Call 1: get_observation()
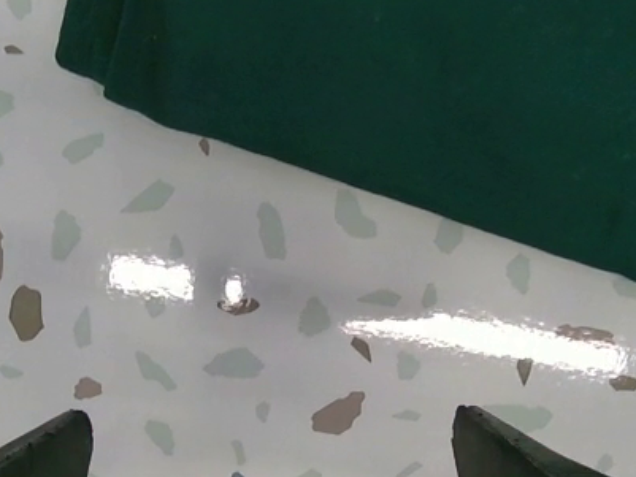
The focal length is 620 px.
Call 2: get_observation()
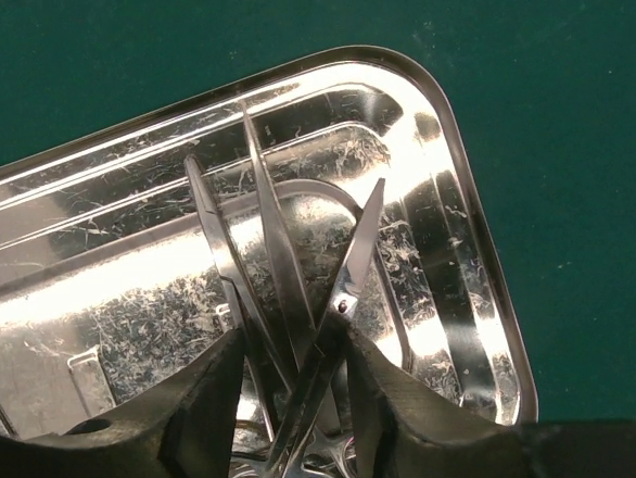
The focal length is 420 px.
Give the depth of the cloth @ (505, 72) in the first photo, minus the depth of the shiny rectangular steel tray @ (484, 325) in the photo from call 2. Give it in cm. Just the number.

2.7

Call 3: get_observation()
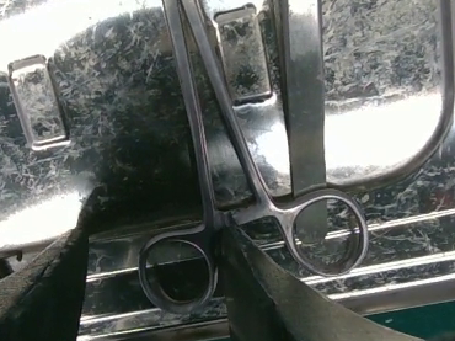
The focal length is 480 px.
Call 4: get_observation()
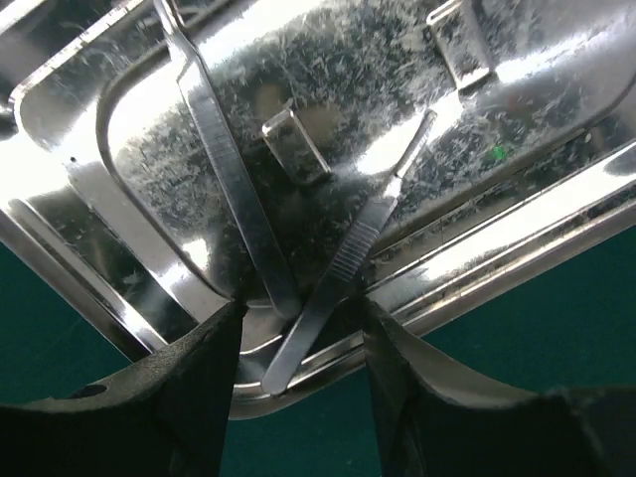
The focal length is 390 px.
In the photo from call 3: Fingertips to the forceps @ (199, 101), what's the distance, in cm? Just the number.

4.3

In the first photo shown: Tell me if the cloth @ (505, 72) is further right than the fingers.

yes

